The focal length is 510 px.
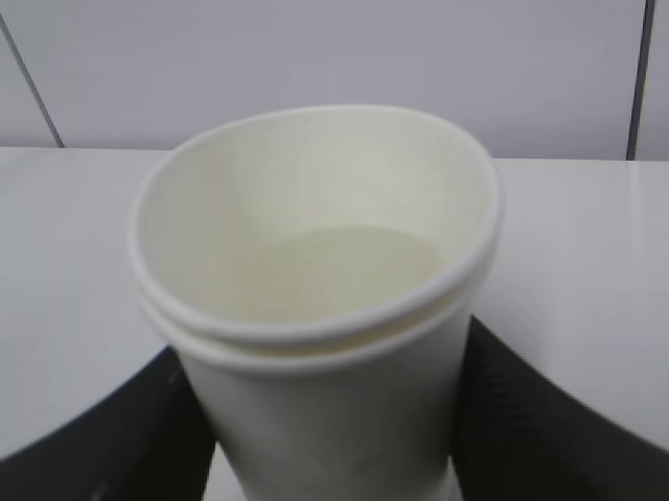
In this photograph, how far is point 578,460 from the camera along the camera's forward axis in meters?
0.07

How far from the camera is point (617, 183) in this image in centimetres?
23.0

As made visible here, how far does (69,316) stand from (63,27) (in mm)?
231

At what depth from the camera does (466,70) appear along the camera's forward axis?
26.7cm

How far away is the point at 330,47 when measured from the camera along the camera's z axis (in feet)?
0.95

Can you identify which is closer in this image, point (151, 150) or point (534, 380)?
point (534, 380)

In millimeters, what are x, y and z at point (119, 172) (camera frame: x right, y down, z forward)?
(-147, -40, 350)

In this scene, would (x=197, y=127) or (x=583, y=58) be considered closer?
(x=583, y=58)

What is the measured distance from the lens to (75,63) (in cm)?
37.2

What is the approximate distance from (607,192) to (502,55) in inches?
3.35

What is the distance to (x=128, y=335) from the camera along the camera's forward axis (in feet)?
0.69

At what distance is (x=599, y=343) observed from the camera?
16.3 cm

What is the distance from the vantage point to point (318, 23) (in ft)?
0.93

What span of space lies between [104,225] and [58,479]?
251mm

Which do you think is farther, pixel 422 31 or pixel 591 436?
pixel 422 31

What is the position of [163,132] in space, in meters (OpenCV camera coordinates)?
(-0.127, -0.073, 0.376)

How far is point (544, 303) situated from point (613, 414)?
4.6 centimetres
